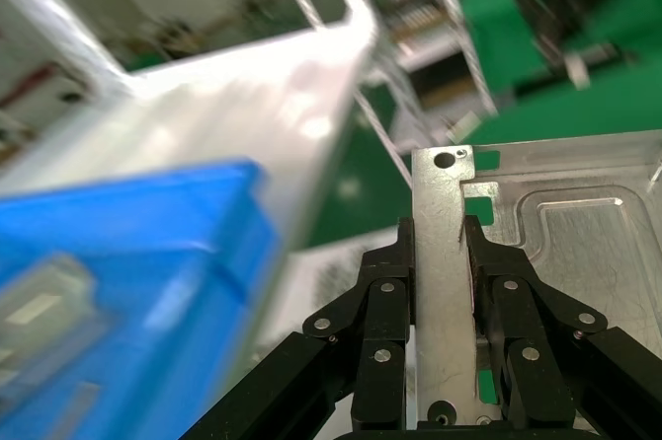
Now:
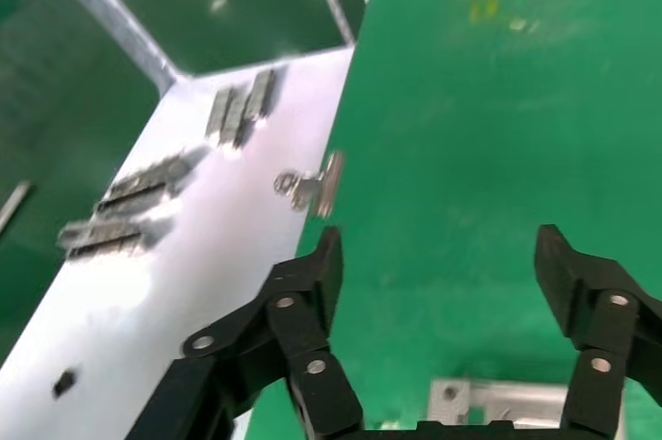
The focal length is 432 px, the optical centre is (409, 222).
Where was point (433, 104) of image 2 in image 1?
hidden
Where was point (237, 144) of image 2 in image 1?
hidden
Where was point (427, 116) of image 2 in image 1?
hidden
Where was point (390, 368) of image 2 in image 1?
out of view
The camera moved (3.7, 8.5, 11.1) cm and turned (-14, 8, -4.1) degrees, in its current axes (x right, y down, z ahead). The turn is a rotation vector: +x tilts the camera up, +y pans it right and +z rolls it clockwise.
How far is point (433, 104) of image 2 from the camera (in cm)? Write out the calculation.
Same point in image 1: hidden, so can't triangulate
Estimated depth ≈ 49.4 cm
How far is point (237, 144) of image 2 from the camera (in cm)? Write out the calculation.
Same point in image 1: hidden, so can't triangulate
Estimated depth ≈ 77.3 cm
